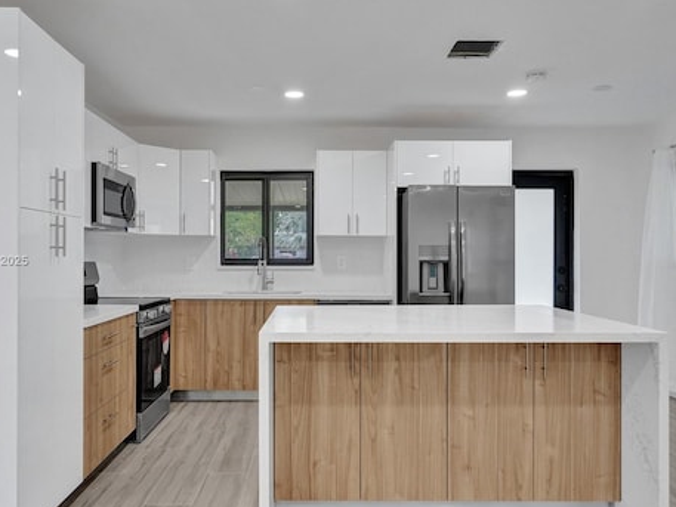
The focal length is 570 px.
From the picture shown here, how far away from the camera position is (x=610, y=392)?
8.48 ft

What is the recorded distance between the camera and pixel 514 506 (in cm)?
262

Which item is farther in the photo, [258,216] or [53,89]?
[258,216]

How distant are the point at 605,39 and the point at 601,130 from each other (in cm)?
240

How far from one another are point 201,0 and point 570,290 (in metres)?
4.31

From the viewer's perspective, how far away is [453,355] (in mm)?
2579

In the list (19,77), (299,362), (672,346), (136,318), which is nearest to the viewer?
(19,77)

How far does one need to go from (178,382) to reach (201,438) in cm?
104

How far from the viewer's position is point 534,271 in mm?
5501

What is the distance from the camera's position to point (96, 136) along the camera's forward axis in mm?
3624

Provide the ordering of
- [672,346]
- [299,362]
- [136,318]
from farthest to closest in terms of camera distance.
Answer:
[672,346] > [136,318] > [299,362]

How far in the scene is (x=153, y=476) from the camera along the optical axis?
3075mm

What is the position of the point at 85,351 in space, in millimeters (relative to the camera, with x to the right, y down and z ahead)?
(-1296, 500, 2844)

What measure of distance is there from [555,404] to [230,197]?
3621mm

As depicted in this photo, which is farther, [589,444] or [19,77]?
[589,444]

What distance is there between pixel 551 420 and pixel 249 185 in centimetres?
359

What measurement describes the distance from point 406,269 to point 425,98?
4.53ft

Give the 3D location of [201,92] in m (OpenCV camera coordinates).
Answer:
(-1.01, -1.19, 4.16)

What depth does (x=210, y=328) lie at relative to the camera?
15.3 feet

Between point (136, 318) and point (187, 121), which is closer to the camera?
point (136, 318)

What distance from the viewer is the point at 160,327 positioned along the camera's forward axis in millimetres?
4139

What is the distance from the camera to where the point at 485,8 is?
283 cm

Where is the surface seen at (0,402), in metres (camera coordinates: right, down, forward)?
(-1.28, 0.57, 2.09)
